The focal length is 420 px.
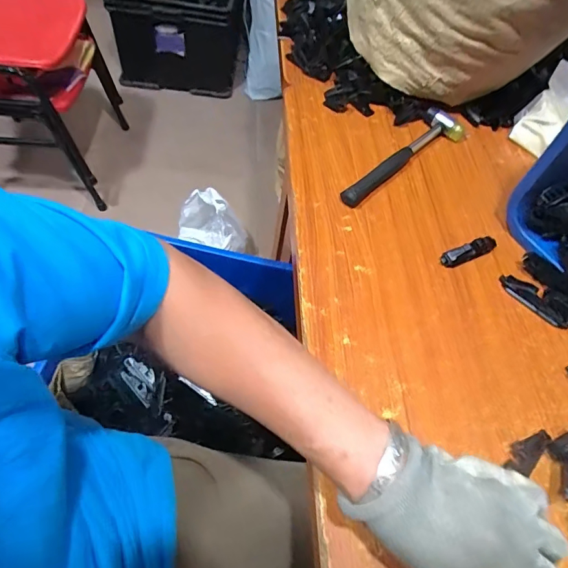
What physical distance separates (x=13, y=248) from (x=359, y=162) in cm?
46.9

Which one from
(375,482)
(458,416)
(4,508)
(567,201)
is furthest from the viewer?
(567,201)

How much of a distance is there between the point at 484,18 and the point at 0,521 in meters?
0.660

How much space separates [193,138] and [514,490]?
143.8 centimetres

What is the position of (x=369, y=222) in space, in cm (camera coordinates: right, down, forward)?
(10.3, -7.4, 50.6)

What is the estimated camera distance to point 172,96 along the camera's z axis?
5.166ft

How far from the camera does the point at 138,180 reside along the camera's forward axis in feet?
4.262

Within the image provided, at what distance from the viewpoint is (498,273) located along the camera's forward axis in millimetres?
489

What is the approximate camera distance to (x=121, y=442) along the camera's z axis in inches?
17.16

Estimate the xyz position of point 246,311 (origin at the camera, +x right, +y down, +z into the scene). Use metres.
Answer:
(-0.027, 0.020, 0.310)

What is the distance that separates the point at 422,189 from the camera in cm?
55.1

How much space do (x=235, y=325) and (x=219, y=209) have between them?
734mm

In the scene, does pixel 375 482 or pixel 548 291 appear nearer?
pixel 375 482

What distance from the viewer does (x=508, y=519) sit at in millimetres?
269

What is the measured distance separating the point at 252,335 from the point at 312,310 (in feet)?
0.466

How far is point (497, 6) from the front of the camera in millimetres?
497

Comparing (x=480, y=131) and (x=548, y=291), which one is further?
(x=480, y=131)

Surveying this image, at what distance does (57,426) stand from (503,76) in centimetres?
70.0

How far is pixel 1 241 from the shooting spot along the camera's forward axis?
0.195 m

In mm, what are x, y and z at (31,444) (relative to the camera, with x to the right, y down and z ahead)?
(-140, 89, 235)

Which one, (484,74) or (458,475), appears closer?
(458,475)

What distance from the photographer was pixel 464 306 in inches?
18.03

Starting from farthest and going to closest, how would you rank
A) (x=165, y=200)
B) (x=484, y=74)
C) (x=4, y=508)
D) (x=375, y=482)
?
(x=165, y=200) > (x=484, y=74) > (x=375, y=482) > (x=4, y=508)
